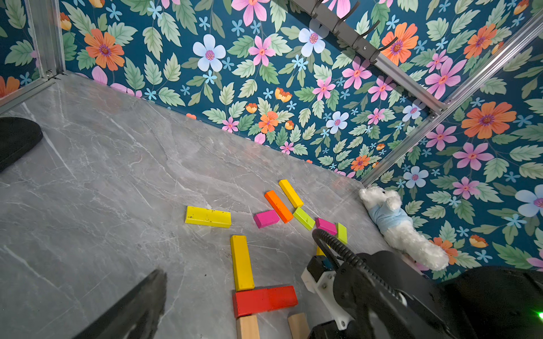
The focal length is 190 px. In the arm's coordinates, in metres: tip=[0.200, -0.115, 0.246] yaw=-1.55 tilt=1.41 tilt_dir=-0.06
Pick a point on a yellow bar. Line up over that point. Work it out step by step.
Yellow bar: at (242, 263)
Where the gripper would land: below the image
Gap right in the image ≈ 0.077 m
Gap up in the image ≈ 0.131 m
Image right, in the arm's axes = (cos(yaw), sin(yaw)) = (cos(-1.55), sin(-1.55)) = (0.021, -1.000)
Image up, in the arm's axes = (-sin(yaw), cos(yaw)) = (1.000, 0.021)
Move = gap right * image right + gap up * image up = 0.077 * (0.021, -1.000) + 0.131 * (1.000, 0.021) = (0.133, -0.074) m
New position = tip + move = (0.200, -0.115) + (0.133, -0.074) = (0.333, -0.189) m
Distance to move = sqrt(0.133^2 + (-0.074)^2) = 0.152 m
Lined up already (within 0.02 m)? 0.152 >= 0.02, so no
